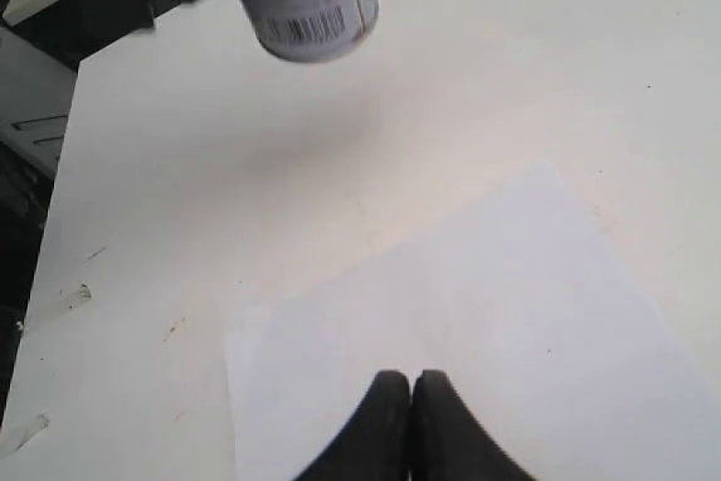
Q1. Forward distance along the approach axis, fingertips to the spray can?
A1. 25.6 cm.

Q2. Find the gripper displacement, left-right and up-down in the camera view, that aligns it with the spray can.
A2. 5.1 cm left, 8.0 cm up.

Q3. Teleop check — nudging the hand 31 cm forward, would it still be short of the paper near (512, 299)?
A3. No.

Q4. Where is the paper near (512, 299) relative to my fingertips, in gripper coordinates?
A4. 5.7 cm right, 4.9 cm down, 19.1 cm forward.

